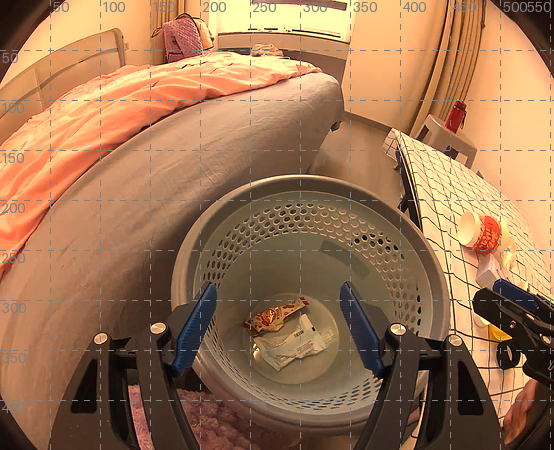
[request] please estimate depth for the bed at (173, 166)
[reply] 0.230m
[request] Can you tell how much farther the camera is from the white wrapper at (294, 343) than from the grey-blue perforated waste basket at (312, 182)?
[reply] 0.079m
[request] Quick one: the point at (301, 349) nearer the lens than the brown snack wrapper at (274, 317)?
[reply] yes
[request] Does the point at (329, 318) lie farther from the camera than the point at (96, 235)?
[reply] yes
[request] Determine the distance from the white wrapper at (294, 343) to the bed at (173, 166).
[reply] 0.326m
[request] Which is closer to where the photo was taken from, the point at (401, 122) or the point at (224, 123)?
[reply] the point at (224, 123)
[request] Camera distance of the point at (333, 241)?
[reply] 0.310m
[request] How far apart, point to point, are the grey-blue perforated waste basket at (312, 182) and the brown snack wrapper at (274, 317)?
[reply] 0.257m
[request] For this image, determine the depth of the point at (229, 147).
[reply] 0.282m
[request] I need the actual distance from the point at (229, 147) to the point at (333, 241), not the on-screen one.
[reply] 0.205m
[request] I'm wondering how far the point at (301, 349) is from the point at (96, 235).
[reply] 0.342m
